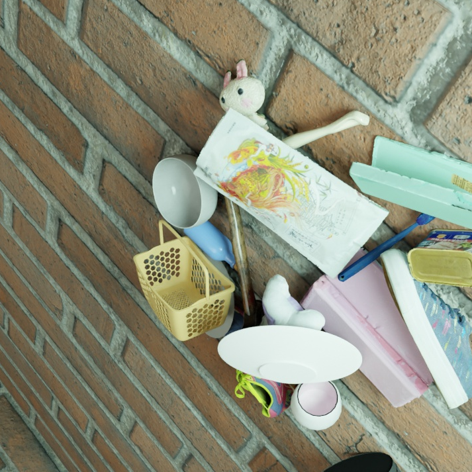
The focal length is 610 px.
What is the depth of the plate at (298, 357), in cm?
96.3
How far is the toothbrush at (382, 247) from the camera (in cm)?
85.5
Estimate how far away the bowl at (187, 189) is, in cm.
109.2
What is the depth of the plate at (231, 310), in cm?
119.7
